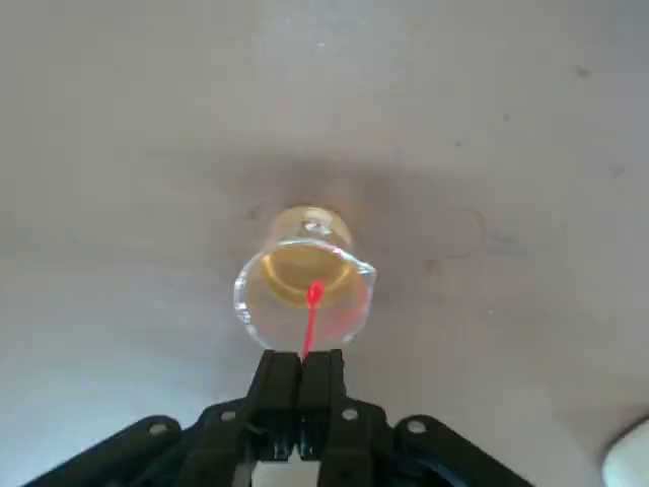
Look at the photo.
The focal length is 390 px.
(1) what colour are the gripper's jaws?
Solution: the gripper's jaws are black.
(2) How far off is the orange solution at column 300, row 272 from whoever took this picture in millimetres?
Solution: Somewhere near 305 millimetres.
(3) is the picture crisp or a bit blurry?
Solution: it's a bit blurry and soft overall.
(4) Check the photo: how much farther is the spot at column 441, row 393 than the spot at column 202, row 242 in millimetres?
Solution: Estimated 50 millimetres.
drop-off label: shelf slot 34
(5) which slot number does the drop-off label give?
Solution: the label gives slot 34.
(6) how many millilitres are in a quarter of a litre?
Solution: there are 250 millilitres in a quarter of a litre.
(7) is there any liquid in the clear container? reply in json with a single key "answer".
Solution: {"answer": "yes"}
